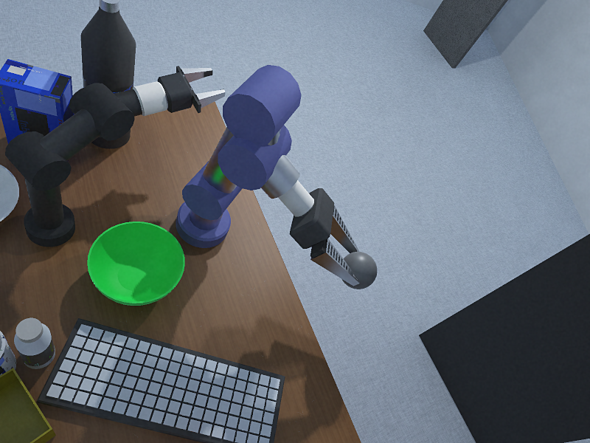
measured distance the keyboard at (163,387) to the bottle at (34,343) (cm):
19.9
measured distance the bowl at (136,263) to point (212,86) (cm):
156.0
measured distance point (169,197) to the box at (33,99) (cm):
29.2
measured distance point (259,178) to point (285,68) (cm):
198.5
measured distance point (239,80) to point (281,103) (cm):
178.0
